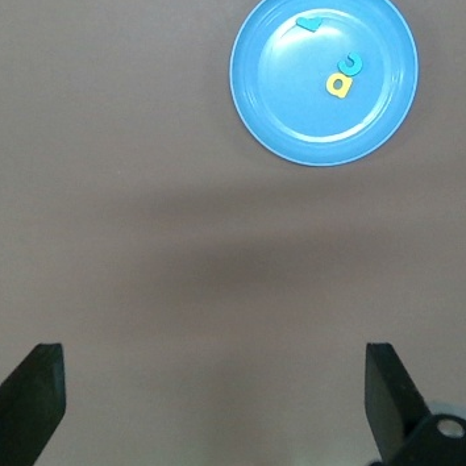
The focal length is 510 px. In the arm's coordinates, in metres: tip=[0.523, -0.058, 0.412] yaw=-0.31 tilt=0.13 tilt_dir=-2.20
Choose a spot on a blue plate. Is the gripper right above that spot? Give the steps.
Blue plate: pixel (325, 53)
Spot straight below the gripper: (254, 139)
Offset right in the image ≈ 0.079 m
Offset up in the image ≈ 0.092 m
Image right, in the arm's axes = (cos(yaw), sin(yaw)) = (cos(-0.31), sin(-0.31)) = (0.952, -0.305)
Image up, in the arm's axes = (-sin(yaw), cos(yaw)) = (0.305, 0.952)
Move = offset right * image right + offset up * image up = 0.079 * (0.952, -0.305) + 0.092 * (0.305, 0.952) = (0.103, 0.063) m
Goal = tip + move = (0.523, -0.058) + (0.103, 0.063) = (0.626, 0.005) m
Length of the move = sqrt(0.103^2 + 0.063^2) = 0.121 m
Lined up (within 0.02 m)? 0.121 >= 0.02, so no
